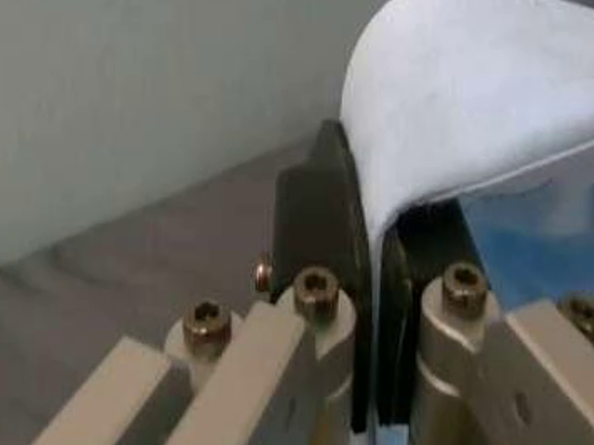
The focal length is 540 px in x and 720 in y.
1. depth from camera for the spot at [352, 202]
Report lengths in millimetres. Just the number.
119
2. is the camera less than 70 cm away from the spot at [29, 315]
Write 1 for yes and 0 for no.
1
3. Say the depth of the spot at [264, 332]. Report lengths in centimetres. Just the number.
8.3
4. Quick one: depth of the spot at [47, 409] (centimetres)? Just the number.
42.6
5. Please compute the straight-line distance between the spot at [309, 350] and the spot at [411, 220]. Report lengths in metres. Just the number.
0.035
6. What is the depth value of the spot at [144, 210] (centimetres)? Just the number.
56.3
